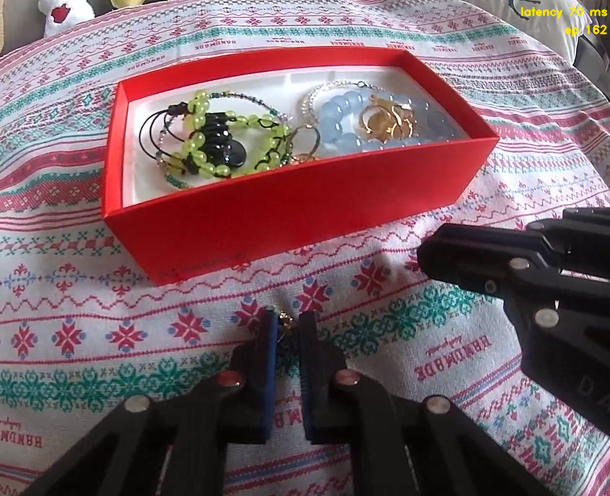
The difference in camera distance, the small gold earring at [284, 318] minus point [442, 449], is 6.9cm.
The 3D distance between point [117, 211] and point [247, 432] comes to 7.6cm.
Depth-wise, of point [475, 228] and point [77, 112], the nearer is point [475, 228].
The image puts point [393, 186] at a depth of 12.7cm.
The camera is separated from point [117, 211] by 8.0cm.
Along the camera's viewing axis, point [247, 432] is 6.5cm out.
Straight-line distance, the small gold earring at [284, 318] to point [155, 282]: 6.0cm.
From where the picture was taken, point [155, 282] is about 12.1cm away.
